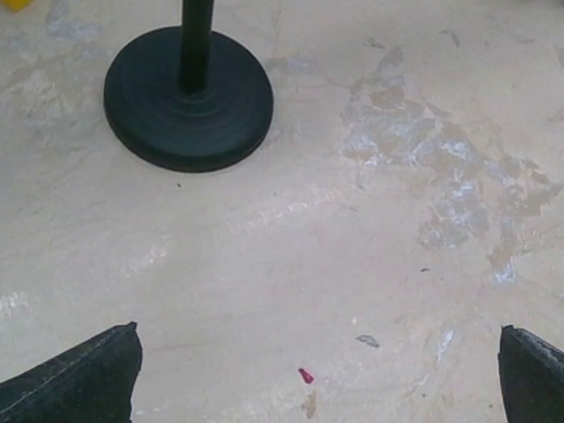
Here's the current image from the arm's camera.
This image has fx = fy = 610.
**Is point [311, 165] more remote from the camera than point [6, 291]? (yes/no)**
yes

**which one is more distant point [166, 351] or point [412, 223]**
point [412, 223]

**Distance, point [311, 165] to point [205, 4]? (in inches)**
5.0 inches

**distance camera point [120, 206]
(in inches)**
15.1 inches

**i need the depth for point [205, 4]
(in inches)**
13.4 inches

